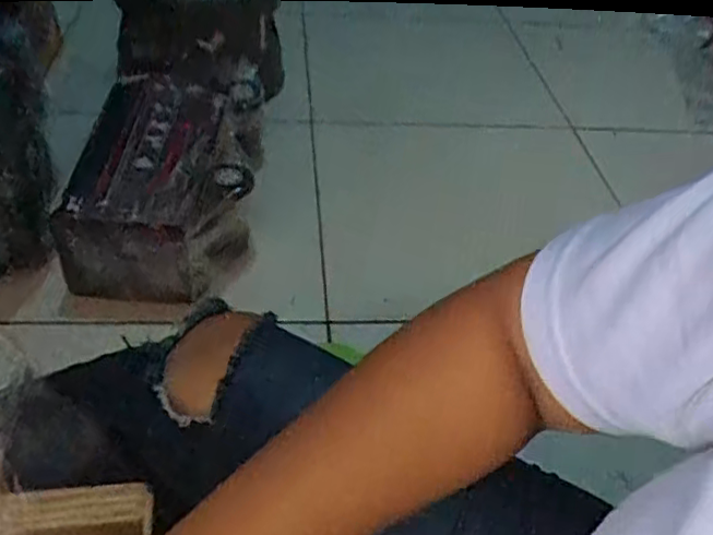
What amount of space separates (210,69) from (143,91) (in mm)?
79

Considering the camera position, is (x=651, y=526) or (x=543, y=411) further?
(x=543, y=411)

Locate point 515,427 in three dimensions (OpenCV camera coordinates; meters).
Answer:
(0.073, 0.073, 0.308)

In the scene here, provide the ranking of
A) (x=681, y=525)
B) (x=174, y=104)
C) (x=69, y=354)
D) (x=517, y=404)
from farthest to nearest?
(x=174, y=104) → (x=69, y=354) → (x=517, y=404) → (x=681, y=525)

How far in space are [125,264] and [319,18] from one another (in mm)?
508

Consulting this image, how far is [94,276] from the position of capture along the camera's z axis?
2.199 ft

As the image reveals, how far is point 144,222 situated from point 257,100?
0.268 metres

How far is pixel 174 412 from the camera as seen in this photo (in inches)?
15.28

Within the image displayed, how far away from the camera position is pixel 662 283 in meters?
0.236

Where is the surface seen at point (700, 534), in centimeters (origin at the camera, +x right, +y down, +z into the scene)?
(8.7, 6.8, 17.2)

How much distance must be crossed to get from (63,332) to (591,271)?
559 mm

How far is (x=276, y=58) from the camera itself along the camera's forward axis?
953 mm

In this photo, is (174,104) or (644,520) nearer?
(644,520)

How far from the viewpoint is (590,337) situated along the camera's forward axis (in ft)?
0.847

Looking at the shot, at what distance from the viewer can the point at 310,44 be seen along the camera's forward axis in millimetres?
1018

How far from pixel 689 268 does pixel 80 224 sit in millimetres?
552

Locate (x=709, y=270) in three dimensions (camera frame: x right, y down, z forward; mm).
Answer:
(116, 1, 222)

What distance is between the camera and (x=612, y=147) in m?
0.526

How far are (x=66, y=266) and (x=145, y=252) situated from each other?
0.084 meters

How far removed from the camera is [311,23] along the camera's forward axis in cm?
100.6

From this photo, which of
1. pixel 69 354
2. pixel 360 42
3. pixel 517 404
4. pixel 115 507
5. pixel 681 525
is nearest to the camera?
pixel 681 525

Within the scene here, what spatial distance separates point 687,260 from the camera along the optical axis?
22.9cm

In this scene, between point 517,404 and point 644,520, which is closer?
point 644,520
